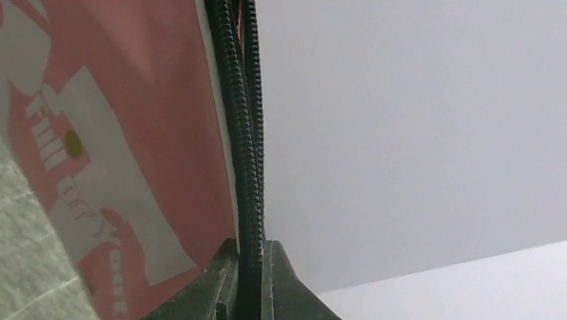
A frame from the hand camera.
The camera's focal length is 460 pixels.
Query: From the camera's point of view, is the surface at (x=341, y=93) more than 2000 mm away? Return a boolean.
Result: False
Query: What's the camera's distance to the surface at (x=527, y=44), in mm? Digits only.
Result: 677
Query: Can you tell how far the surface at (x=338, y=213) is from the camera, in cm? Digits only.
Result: 83.0
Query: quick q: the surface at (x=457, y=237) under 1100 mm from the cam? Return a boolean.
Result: True
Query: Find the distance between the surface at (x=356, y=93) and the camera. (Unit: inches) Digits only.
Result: 28.6
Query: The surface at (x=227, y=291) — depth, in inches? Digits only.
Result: 3.8
